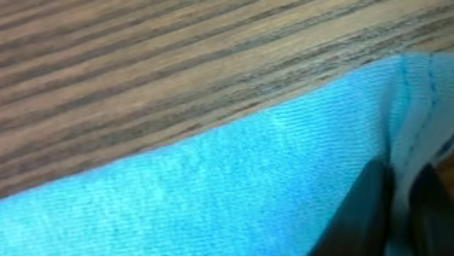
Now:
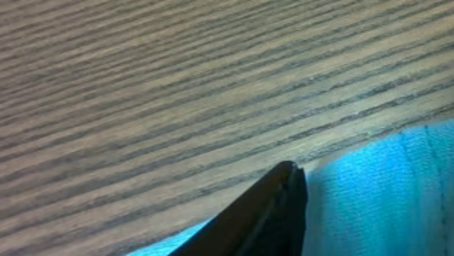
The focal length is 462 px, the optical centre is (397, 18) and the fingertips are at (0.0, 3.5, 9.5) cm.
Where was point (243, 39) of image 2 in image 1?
out of view
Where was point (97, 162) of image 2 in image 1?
[45, 48]
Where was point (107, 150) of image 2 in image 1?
[54, 35]
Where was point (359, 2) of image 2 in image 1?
out of view
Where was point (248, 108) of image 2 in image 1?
out of view
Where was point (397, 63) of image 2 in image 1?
out of view
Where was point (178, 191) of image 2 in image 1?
[133, 74]
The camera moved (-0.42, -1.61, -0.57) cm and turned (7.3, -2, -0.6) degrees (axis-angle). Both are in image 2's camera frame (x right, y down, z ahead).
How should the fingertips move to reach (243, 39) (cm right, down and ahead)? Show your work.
In image 1: out of view, so can't triangulate
Depth ≈ 12.5 cm
Right of the camera = (x - centre x) · depth / focal length = (243 - 397) · 12.5 / 462 = -4.2 cm
Down from the camera = (y - centre y) · depth / focal length = (39 - 18) · 12.5 / 462 = 0.6 cm
From the fingertips = (right, down, depth) - fingertips = (-4.2, 0.6, 12.5) - (0.0, 3.5, 9.5) = (-4.2, -2.9, 3.0) cm
Between the fingers? no
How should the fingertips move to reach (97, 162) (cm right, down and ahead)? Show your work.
In image 1: (45, 48)
Lens distortion: small
Corrected for the turn = (45, 48) rotated by (-7.3, 2, 0.6) degrees = (64, 103)
Disparity in y = 103 - 162 = -59 px
Pixels from centre = 103 - 18 = 85 px
Depth = (focal length · move down - pixels from centre · move ahead) / disparity = (462 · (-1.61) - 85 · (-0.57)) / (-59) = (-743.82 - (-48.45)) / (-59) = -695.37 / (-59) = 11.8 cm
Right of the camera = (x - centre x) · depth / focal length = (97 - 397) · 11.8 / 462 = -7.7 cm
Down from the camera = (y - centre y) · depth / focal length = (162 - 18) · 11.8 / 462 = 3.7 cm
From the fingertips = (right, down, depth) - fingertips = (-7.7, 3.7, 11.8) - (0.0, 3.5, 9.5) = (-7.7, 0.2, 2.3) cm
Between the fingers? no
